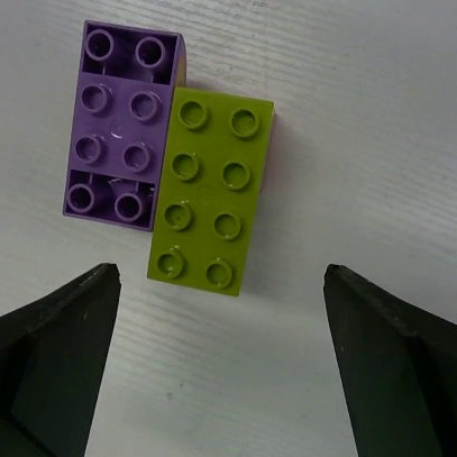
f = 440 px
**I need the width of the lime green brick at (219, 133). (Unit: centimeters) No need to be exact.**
3 centimeters

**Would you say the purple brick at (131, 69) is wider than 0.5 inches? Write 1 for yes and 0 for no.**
1

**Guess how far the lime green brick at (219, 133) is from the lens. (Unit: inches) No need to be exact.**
5 inches

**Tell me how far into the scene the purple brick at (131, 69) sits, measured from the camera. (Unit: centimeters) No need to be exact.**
14 centimeters

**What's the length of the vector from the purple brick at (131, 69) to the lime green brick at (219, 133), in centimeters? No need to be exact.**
4 centimeters

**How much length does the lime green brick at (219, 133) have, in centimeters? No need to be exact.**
6 centimeters

